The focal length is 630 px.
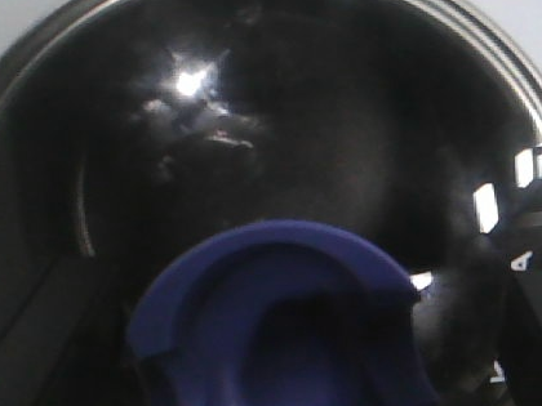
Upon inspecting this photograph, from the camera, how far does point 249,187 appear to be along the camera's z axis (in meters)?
0.244

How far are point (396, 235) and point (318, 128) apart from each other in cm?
5.1

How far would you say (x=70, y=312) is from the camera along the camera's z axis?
9.4 centimetres

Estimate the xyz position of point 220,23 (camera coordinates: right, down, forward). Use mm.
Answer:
(-17, -59, 206)

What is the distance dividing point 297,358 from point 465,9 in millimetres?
96

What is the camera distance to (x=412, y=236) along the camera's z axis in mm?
235

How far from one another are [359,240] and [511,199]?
0.301 feet

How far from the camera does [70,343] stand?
0.090 meters

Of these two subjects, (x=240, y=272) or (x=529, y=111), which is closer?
(x=240, y=272)

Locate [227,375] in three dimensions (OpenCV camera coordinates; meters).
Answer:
(-0.008, 0.034, 0.127)

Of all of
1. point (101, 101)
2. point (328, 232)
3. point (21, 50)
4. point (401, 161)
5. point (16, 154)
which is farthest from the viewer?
point (401, 161)

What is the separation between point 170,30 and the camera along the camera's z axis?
0.199 m

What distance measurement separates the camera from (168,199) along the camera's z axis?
0.242 meters

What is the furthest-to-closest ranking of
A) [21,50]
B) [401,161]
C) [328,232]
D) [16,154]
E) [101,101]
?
1. [401,161]
2. [101,101]
3. [16,154]
4. [21,50]
5. [328,232]

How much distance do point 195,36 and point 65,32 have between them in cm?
6.0

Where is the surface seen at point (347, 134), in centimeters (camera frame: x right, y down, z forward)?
(3.0, -2.6, 24.2)

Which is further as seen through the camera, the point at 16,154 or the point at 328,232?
the point at 16,154

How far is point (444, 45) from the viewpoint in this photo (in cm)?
16.2

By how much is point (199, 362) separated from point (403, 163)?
0.456ft

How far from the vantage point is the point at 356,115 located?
0.789ft

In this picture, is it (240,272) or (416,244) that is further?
(416,244)

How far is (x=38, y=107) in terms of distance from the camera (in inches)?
7.35

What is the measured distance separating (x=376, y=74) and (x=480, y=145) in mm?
52
